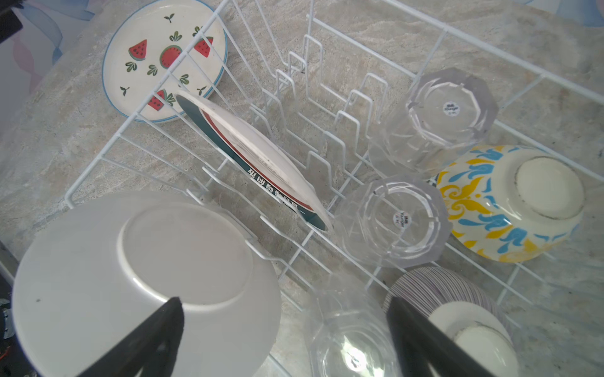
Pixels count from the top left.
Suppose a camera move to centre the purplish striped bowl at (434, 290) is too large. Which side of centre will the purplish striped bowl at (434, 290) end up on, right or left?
Left
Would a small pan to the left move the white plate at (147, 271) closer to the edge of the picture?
No
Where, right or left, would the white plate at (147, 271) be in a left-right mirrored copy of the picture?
Right
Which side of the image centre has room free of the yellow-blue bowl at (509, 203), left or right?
Left
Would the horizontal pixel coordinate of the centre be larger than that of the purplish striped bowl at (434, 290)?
No
